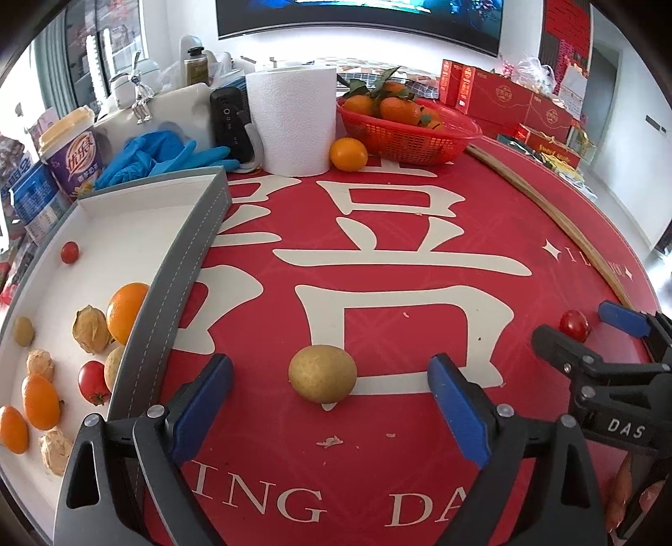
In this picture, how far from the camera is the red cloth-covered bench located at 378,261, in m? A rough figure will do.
Depth: 0.16 metres.

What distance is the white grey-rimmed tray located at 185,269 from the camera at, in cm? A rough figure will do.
Maybe 13 centimetres.

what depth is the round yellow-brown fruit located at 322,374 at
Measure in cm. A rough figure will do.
Close to 9 centimetres.

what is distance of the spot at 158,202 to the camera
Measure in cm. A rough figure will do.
It's about 19 centimetres away.

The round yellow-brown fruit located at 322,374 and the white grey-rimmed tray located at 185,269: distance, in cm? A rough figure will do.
I'd say 10 centimetres.

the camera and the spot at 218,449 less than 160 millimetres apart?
yes

